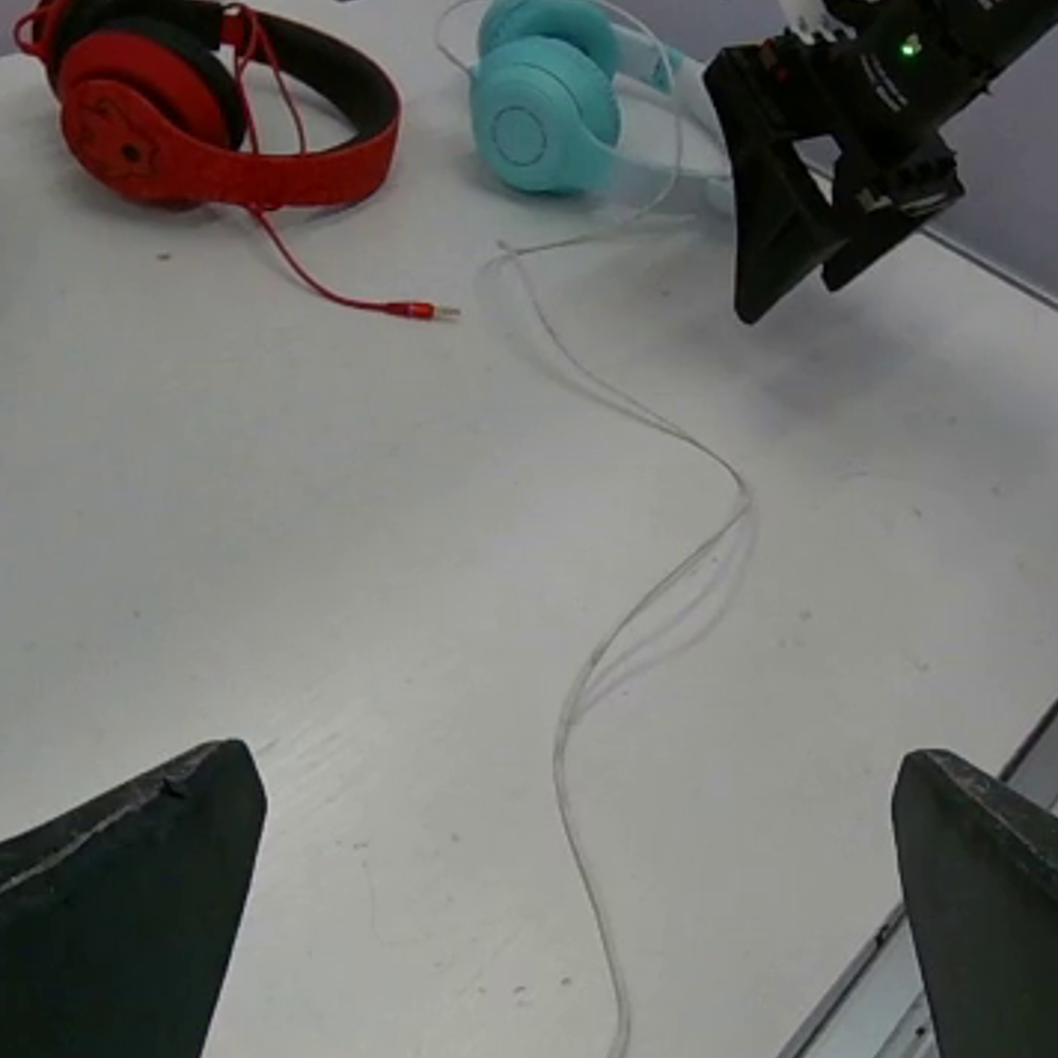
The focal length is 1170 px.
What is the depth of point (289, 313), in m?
0.589
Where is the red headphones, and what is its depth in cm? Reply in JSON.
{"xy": [156, 123], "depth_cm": 56.9}
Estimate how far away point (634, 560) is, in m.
0.523
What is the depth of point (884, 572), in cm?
54.5
